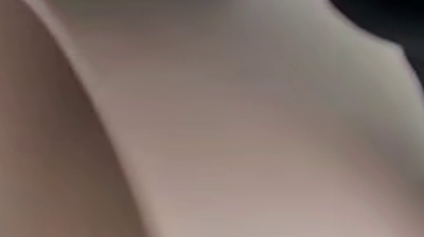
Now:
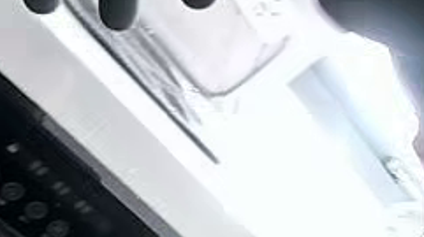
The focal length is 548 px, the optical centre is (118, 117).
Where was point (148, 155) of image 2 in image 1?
out of view
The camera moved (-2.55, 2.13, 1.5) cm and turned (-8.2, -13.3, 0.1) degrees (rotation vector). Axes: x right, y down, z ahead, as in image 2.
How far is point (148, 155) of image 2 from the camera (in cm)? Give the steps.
In image 1: out of view, so can't triangulate
Estimated depth ~ 38.9 cm
